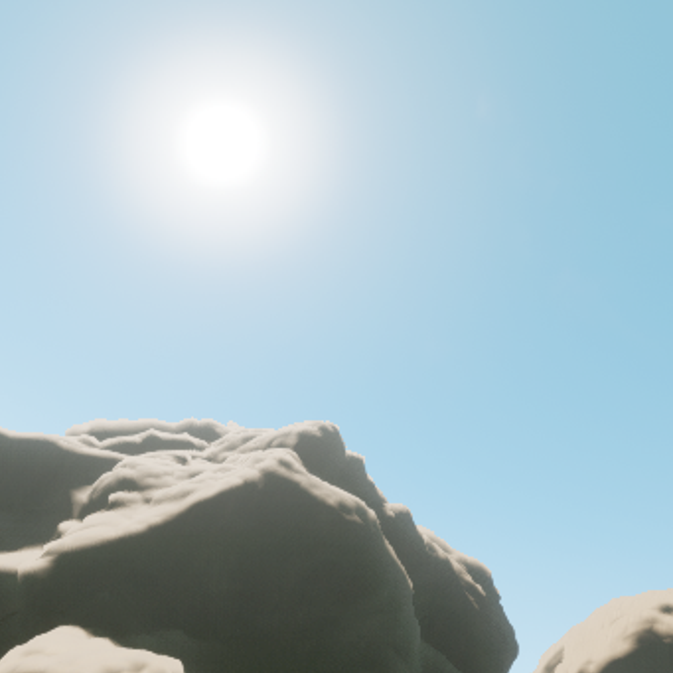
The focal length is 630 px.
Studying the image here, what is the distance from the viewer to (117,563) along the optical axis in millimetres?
34901

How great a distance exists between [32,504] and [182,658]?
2078 centimetres

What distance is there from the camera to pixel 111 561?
3475 centimetres

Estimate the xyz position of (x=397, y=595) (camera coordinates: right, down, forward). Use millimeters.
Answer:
(4009, 16936, 44631)

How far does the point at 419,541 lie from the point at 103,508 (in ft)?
108

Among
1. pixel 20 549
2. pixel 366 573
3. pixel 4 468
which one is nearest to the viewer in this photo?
pixel 20 549

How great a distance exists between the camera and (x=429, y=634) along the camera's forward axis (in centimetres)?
5701

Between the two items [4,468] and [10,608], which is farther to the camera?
[4,468]

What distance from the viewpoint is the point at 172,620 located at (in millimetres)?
35272

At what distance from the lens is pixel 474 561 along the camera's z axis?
70.5m

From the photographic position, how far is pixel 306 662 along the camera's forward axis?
3723cm

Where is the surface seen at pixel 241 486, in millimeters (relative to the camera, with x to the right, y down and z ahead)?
(-6213, 9367, 42050)

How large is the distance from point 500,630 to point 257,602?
34.8 metres

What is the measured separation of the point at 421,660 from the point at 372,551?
1222 centimetres

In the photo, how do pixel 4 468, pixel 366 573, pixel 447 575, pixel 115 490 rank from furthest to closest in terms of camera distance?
pixel 447 575, pixel 4 468, pixel 115 490, pixel 366 573

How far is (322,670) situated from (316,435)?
22.6 m

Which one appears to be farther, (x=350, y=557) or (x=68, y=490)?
(x=68, y=490)

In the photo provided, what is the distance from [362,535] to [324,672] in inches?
334

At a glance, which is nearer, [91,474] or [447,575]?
[91,474]

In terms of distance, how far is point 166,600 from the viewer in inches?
1406

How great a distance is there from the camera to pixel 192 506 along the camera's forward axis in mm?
39320

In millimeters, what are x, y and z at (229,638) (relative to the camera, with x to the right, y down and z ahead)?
(-5740, 15718, 35410)

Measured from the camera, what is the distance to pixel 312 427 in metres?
59.3
